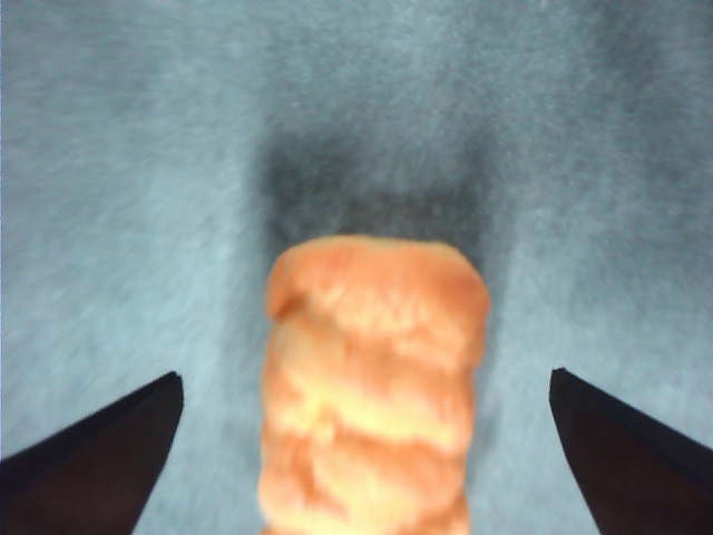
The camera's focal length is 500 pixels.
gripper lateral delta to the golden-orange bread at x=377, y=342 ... Right by 0.2 cm.
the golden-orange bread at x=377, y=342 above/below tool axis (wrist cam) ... Up by 1.2 cm.
